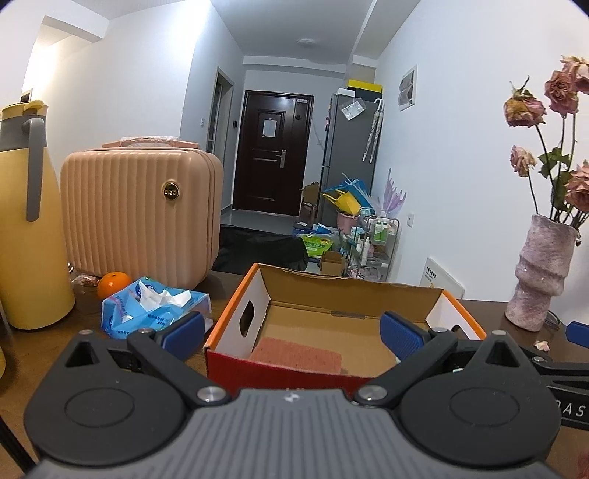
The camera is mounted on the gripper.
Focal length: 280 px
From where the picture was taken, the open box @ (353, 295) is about 1.4 feet away.
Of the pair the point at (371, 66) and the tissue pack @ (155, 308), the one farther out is the point at (371, 66).
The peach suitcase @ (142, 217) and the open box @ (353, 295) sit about 1.2 feet from each other.
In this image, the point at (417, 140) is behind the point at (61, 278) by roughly 4.6 feet.
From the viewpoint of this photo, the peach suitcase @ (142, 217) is 1.2 feet away.
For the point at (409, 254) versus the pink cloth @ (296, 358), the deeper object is the point at (409, 254).
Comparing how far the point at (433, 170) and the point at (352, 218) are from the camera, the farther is the point at (352, 218).
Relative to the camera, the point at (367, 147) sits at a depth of 9.0 feet.
